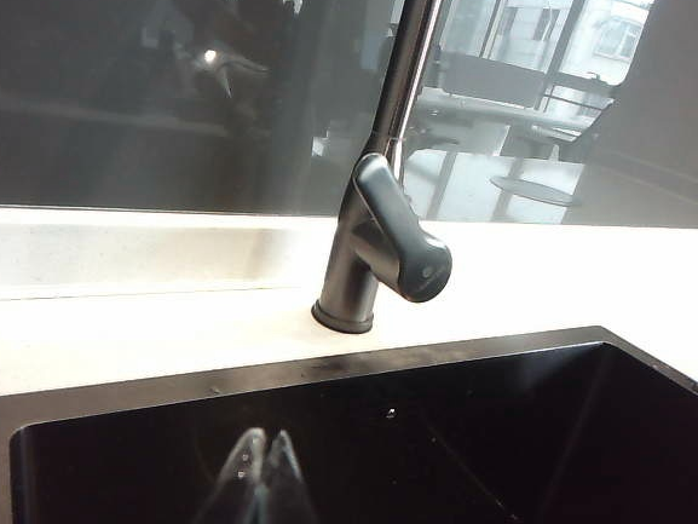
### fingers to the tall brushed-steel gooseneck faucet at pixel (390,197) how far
21.3 cm

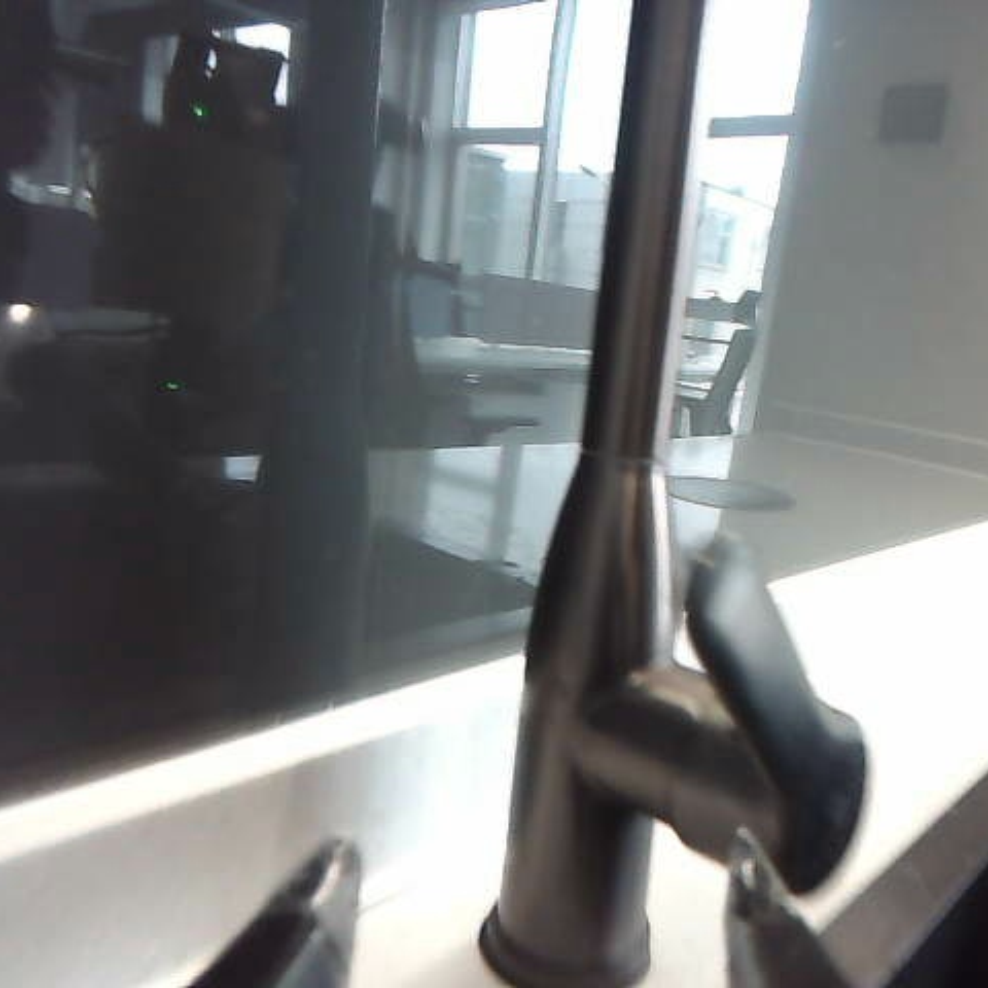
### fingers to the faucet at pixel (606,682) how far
14.2 cm

